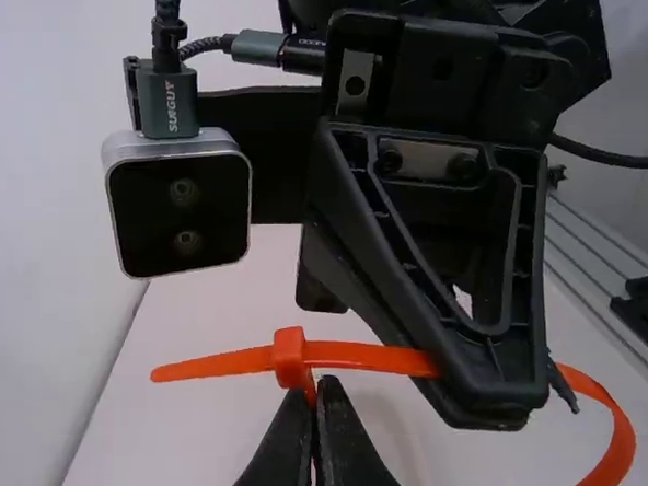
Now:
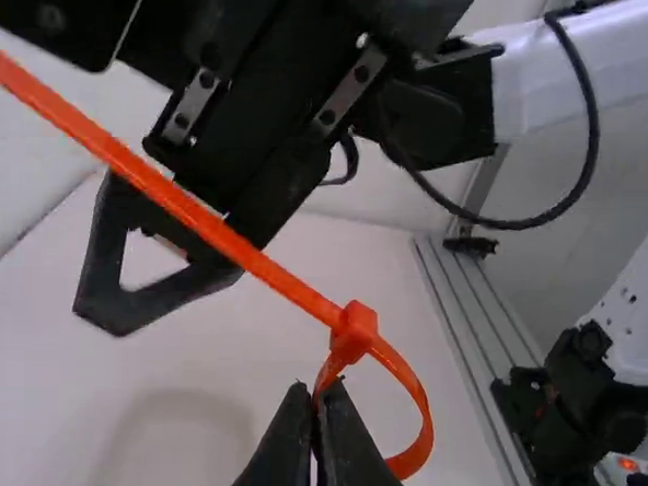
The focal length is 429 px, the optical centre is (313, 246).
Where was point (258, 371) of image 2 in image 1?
hidden
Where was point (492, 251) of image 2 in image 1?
[561, 177]
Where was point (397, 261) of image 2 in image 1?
hidden
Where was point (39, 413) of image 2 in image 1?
[211, 453]
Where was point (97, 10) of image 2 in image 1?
moved
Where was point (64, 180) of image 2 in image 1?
hidden
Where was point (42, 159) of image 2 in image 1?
hidden
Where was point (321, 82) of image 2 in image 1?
moved
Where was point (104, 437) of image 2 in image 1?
hidden
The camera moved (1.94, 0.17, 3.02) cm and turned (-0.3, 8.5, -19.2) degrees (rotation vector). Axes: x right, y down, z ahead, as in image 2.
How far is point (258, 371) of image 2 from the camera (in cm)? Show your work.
In image 1: hidden, so can't triangulate
Estimated depth ≈ 53.1 cm
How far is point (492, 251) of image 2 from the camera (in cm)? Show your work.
In image 1: (561, 177)
Lens distortion: small
Without the rotation = (561, 177) rotated by (0.3, -8.5, 19.2) degrees = (492, 249)
Parallax in y = 249 − 251 = -2 px, too small to triangulate
Estimated depth ≈ 85.2 cm
